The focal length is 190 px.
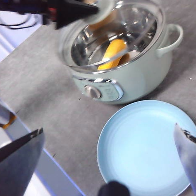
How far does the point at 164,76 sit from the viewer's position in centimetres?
41.7

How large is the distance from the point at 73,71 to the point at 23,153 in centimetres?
31.3

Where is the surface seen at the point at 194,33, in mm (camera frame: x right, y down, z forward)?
(262, -176, 496)

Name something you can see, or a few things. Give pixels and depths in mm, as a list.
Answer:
- corn (113, 54): 452 mm

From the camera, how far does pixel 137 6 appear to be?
44.1 centimetres

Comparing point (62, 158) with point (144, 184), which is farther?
point (62, 158)

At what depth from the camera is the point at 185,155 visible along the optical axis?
11.4 centimetres

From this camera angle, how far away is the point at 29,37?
0.84 meters

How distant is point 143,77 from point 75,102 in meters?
0.22

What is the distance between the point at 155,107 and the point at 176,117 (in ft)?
0.16

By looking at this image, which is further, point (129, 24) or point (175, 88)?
point (129, 24)

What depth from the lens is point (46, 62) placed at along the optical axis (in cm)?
68.8

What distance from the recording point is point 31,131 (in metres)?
0.53

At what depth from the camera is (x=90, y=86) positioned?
0.40 m

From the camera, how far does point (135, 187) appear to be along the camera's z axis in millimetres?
339

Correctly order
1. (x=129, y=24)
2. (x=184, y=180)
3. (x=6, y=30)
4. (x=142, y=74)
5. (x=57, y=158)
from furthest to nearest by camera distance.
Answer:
(x=6, y=30), (x=129, y=24), (x=57, y=158), (x=142, y=74), (x=184, y=180)

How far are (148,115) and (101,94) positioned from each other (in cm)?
11.3

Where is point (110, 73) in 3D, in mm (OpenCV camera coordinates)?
(24, -47, 360)
